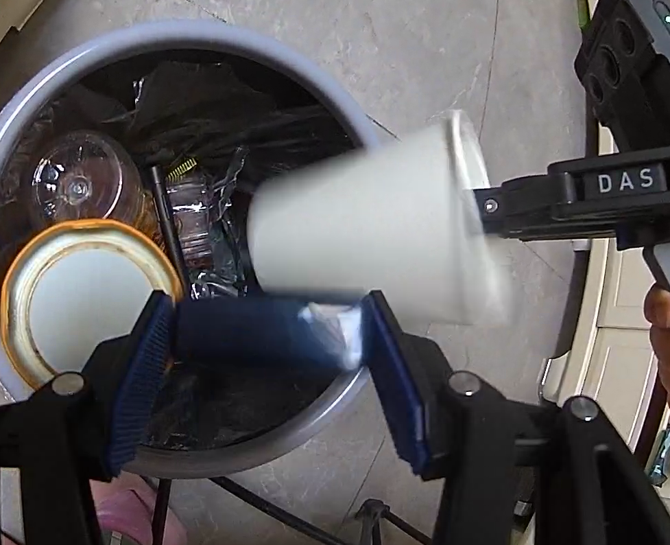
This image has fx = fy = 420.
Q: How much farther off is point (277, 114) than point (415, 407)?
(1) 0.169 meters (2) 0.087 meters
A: 1
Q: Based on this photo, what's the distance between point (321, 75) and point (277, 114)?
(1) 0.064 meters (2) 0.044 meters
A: 2
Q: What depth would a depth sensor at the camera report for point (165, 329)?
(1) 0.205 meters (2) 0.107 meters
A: 2
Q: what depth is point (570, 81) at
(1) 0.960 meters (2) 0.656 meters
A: 1
